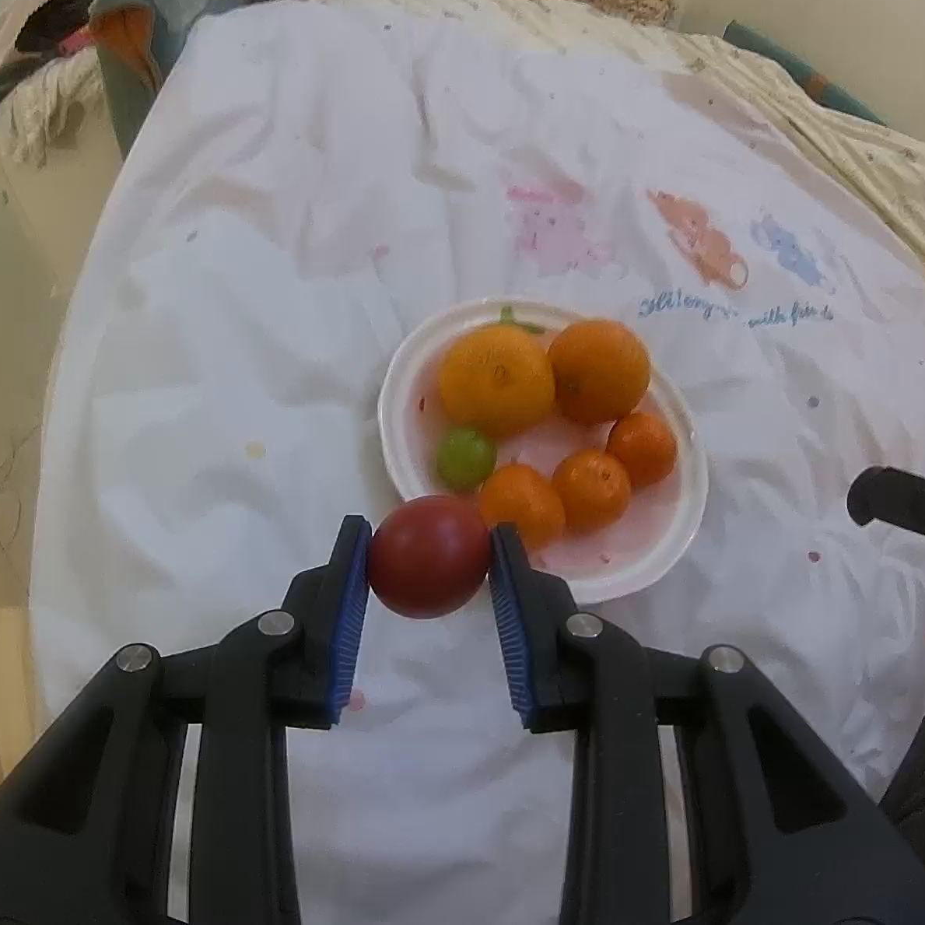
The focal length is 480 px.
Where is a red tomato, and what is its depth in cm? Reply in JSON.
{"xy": [431, 551], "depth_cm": 10.5}
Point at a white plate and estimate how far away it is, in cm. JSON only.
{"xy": [617, 561], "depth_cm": 23.0}
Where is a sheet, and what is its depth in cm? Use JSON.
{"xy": [289, 220], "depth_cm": 32.7}
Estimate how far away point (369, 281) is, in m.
0.31
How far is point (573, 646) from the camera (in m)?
0.07
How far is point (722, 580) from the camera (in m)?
0.23
